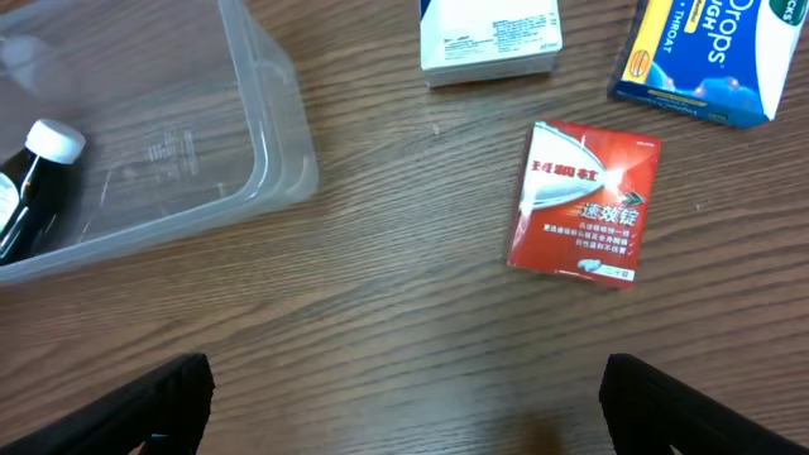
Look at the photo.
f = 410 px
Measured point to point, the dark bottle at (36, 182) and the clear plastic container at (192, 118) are 12.1 cm apart.
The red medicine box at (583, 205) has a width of 6.9 cm.
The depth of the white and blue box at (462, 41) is 24.0 cm.
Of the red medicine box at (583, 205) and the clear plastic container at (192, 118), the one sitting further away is the clear plastic container.
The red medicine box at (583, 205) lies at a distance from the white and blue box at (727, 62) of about 10.7 cm.
